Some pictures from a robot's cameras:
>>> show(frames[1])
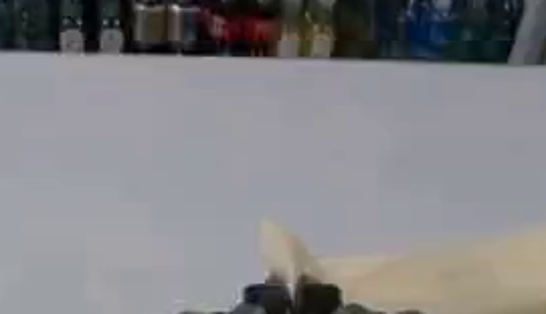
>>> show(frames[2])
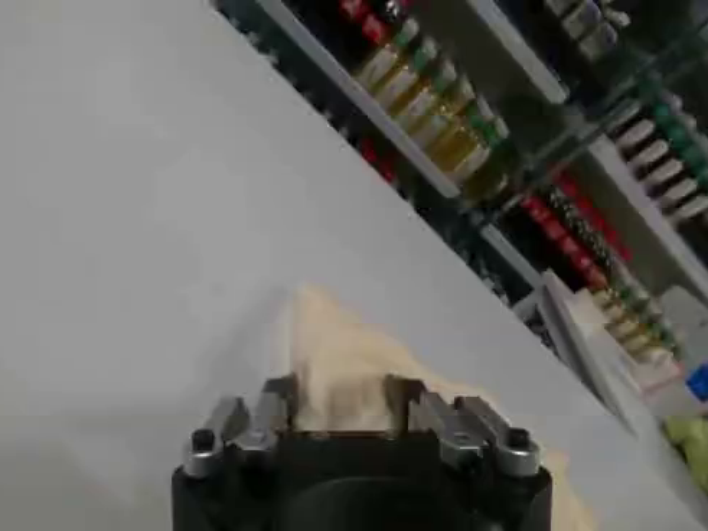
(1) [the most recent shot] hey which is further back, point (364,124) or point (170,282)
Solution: That's point (364,124).
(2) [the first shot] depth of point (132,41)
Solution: Maybe 1331 millimetres.
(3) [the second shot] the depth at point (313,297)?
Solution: Point (313,297) sits about 290 millimetres away.
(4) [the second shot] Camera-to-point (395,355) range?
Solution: Looks like 330 millimetres.
